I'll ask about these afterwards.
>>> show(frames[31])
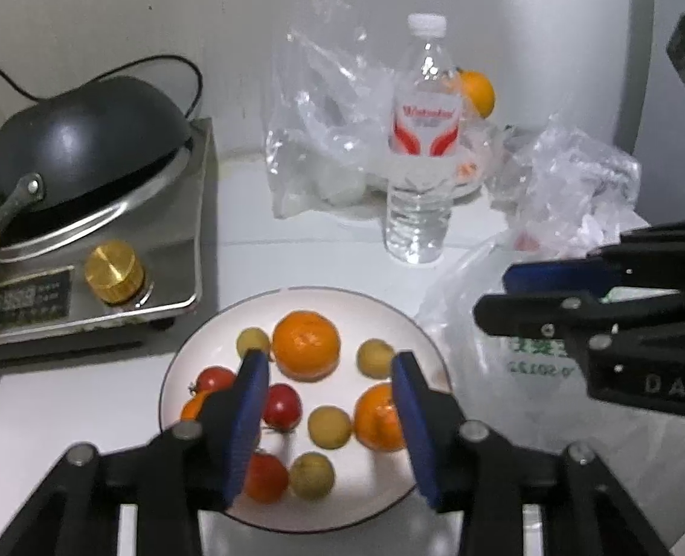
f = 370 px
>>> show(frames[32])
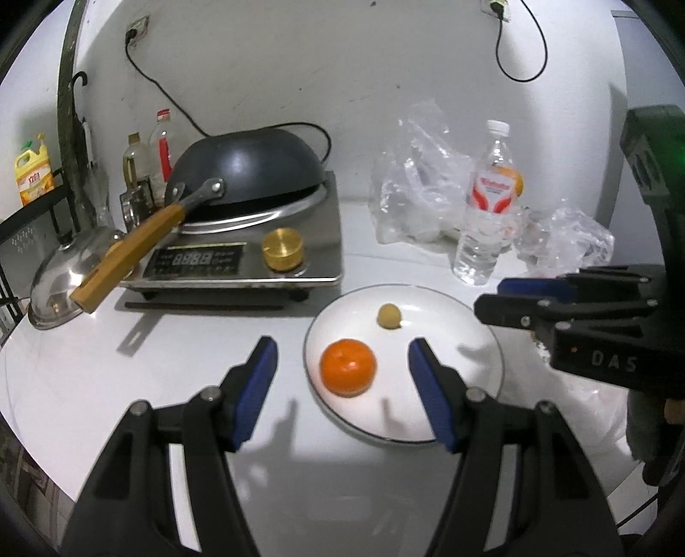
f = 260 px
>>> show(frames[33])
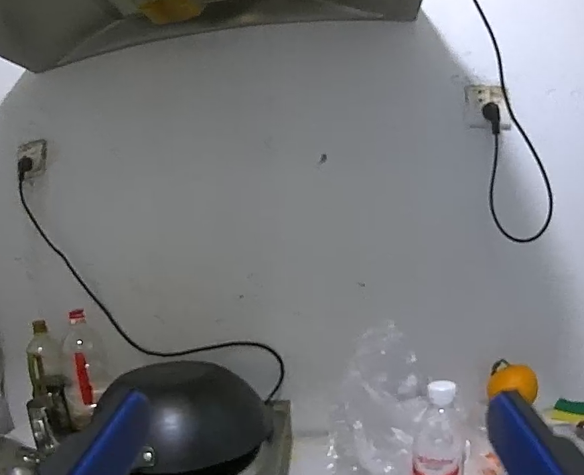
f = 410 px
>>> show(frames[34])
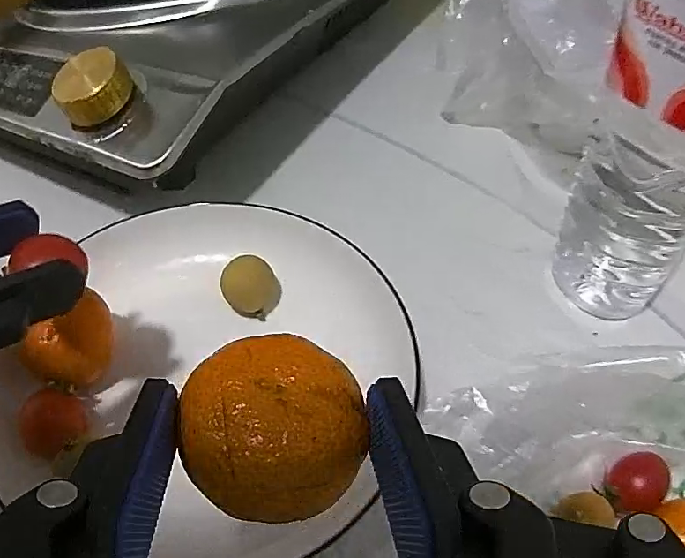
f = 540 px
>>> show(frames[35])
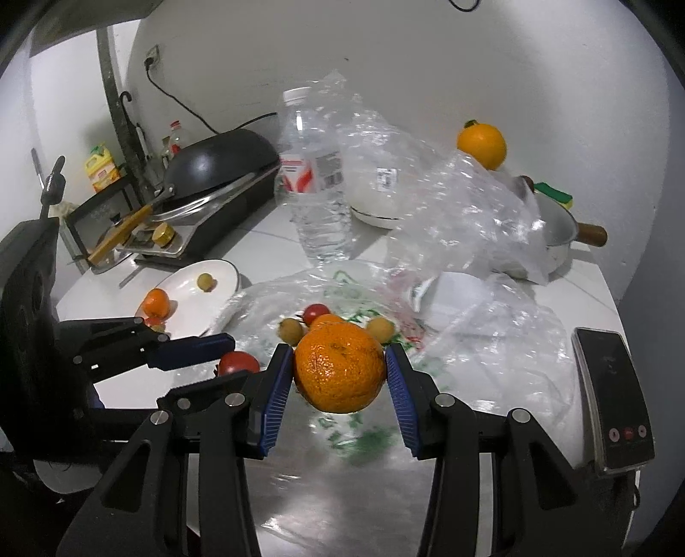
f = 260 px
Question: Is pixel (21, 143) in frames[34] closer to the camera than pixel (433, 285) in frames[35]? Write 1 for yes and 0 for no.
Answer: 0

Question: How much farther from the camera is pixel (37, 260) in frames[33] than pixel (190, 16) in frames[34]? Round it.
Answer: 53 cm

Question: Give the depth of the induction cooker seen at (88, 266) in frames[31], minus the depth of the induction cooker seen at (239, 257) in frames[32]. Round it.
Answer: -6 cm

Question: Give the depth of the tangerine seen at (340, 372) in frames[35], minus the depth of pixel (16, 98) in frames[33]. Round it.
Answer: -74 cm

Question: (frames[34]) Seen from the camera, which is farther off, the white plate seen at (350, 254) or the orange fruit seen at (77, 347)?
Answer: the white plate

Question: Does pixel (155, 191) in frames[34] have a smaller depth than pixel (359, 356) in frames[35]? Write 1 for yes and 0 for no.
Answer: 0

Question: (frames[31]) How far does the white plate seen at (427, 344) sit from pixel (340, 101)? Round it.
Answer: about 24 cm

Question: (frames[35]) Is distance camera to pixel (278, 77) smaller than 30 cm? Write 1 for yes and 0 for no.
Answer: 0

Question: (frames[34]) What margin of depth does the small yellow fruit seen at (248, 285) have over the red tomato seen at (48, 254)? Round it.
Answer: about 8 cm

